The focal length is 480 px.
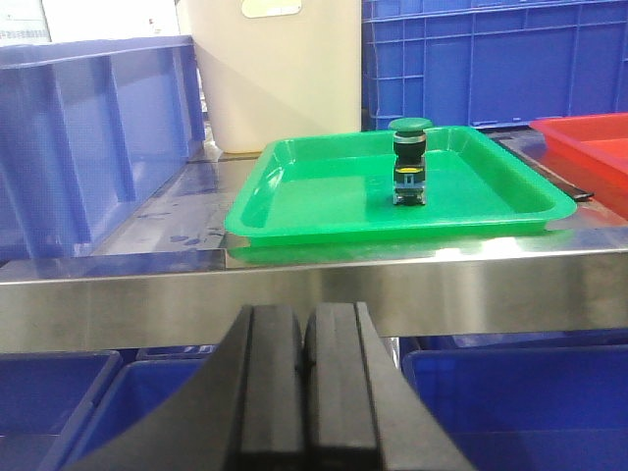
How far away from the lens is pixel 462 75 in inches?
26.92

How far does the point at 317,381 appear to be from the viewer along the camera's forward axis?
3.30 inches

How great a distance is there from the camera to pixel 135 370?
2.578 ft

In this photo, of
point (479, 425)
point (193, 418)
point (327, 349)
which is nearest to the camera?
point (193, 418)

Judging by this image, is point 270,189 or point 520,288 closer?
point 520,288

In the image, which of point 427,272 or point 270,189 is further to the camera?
point 270,189

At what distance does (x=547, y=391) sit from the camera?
2.618 feet

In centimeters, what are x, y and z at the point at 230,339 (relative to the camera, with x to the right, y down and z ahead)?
(-1.5, 2.5, 9.8)

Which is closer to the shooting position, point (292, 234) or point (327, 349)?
point (327, 349)

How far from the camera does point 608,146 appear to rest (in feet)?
1.89

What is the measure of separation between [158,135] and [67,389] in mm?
504

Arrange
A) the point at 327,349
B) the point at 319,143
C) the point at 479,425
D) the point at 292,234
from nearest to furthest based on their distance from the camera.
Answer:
1. the point at 327,349
2. the point at 292,234
3. the point at 319,143
4. the point at 479,425

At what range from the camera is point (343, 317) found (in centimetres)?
10.4

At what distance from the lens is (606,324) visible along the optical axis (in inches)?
12.28

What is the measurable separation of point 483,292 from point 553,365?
23.15 inches

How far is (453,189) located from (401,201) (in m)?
0.07

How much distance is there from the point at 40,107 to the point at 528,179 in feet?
1.25

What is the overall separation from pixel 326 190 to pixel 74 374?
1.909 ft

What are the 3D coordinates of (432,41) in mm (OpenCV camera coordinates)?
(178, -238, 669)

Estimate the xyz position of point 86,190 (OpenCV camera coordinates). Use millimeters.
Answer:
(-179, -20, 404)

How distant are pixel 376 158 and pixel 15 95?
40.8 centimetres

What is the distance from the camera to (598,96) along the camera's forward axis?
0.68m

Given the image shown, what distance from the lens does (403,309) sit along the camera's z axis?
0.32 metres
